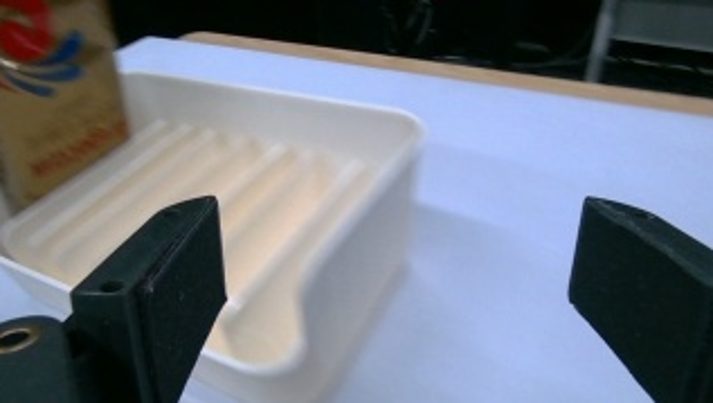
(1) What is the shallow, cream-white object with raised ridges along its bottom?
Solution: A plastic tray
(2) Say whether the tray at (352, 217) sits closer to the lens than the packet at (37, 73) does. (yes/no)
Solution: Yes.
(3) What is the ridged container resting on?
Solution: A white-topped table
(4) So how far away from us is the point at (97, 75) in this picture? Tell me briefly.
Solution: Roughly 27.5 centimeters from the viewpoint.
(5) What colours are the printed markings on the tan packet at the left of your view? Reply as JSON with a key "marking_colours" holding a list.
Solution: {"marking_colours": ["red", "blue"]}
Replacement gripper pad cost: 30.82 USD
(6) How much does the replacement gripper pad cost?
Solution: 30.82 USD
